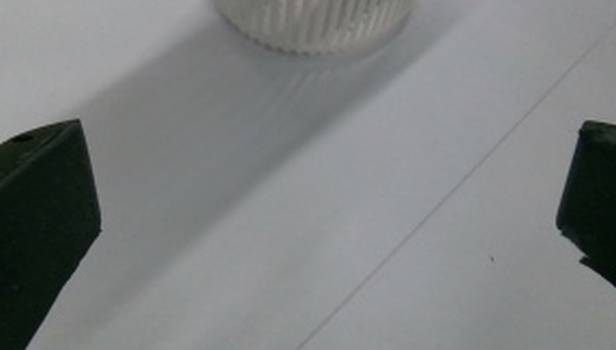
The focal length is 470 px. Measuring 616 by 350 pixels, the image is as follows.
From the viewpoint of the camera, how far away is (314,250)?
0.199 metres

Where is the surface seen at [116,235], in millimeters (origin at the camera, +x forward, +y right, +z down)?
(189, -79, 25)

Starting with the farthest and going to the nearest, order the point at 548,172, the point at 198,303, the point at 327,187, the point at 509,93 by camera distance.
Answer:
the point at 509,93 → the point at 548,172 → the point at 327,187 → the point at 198,303

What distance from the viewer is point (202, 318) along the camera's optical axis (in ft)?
0.588

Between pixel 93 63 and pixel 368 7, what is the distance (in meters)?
0.138

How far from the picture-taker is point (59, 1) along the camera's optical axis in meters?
0.246

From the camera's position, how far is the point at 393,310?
0.628 ft

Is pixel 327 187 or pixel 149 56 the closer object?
pixel 327 187

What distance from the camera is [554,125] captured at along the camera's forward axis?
0.252 meters

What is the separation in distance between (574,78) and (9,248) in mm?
293

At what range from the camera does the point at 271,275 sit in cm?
19.1

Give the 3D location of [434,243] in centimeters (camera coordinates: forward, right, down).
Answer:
(20.9, 5.6, 3.1)

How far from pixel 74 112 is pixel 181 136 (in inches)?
2.01

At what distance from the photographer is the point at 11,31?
0.761ft

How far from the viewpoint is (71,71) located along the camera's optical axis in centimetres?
22.6

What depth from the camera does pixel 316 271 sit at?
0.195 m

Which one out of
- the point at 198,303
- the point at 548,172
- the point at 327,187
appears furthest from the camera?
the point at 548,172

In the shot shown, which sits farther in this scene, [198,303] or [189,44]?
[189,44]

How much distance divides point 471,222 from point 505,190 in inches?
1.08

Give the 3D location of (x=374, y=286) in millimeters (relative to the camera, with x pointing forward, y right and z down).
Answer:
(195, 28, 47)

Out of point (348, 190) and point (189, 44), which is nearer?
point (348, 190)

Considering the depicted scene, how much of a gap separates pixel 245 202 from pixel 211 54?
0.087 metres

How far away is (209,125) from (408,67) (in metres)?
0.114
